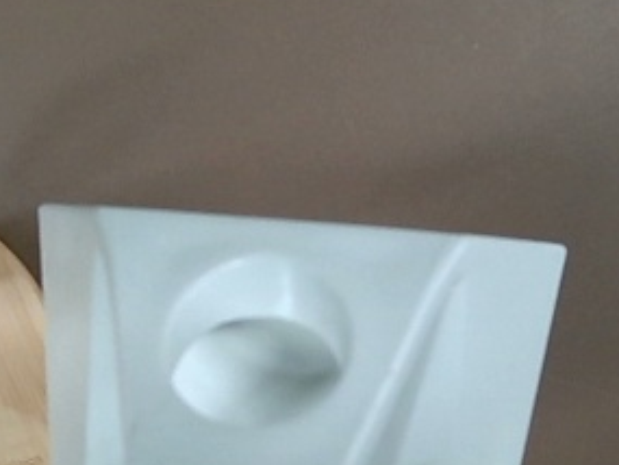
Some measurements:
**Question:** Find the depth of the surface at x=124, y=376. Measure in cm. No need to be exact. Write numbers in words.
**Answer:** eleven centimetres

**Question:** Give the depth of the surface at x=604, y=214 relative to the camera. Measure in cm. No need to be exact. Write numbers in words.
**Answer:** forty centimetres

**Question:** Need the closer of the surface at x=515, y=224 and the surface at x=140, y=361 to the camera.
**Answer:** the surface at x=140, y=361

**Question:** Give me the range from the camera to the surface at x=329, y=53. Measure in cm. No need to be exact. Write numbers in words.
**Answer:** thirty-nine centimetres

**Question:** distance camera the surface at x=98, y=122
Measure in cm. No need to be exact. Write numbers in words.
**Answer:** thirty-eight centimetres

